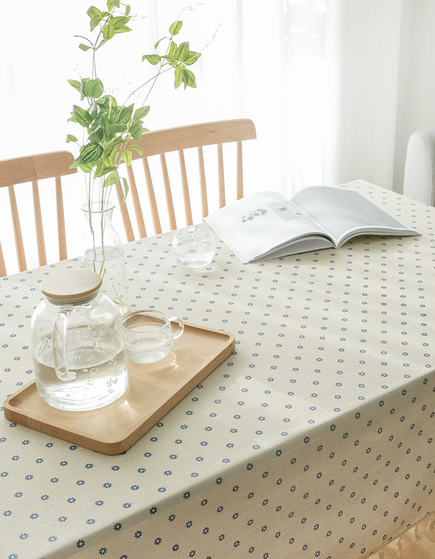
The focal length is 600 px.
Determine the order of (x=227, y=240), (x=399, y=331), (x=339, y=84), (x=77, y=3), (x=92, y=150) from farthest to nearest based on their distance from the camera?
(x=339, y=84) → (x=77, y=3) → (x=227, y=240) → (x=399, y=331) → (x=92, y=150)

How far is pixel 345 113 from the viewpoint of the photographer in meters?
2.83

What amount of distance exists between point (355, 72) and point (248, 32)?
626mm

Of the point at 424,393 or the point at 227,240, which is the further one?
the point at 227,240

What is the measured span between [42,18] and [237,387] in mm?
1651

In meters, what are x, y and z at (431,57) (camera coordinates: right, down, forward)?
(1.07, -1.11, 3.00)

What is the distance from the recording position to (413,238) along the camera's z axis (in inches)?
52.6

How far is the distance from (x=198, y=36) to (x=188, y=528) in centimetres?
206

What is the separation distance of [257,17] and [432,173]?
958 millimetres

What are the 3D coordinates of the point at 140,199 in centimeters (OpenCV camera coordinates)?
(-31, -33, 245)

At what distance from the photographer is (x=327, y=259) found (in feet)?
4.13

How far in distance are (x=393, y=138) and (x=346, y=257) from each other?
6.50ft

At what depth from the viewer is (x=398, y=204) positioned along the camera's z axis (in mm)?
1521

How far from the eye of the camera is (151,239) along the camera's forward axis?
1.37 meters

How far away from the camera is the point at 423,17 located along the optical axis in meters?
2.94

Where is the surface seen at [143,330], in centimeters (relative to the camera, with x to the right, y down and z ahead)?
(-12, 8, 93)

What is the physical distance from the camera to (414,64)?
305 cm

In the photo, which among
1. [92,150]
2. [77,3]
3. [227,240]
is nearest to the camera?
[92,150]

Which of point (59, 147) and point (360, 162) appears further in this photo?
point (360, 162)

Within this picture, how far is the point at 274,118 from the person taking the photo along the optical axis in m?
2.65

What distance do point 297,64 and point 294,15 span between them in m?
0.20

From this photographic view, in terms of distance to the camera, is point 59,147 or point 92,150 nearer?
point 92,150

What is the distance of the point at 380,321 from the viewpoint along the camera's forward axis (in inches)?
40.3
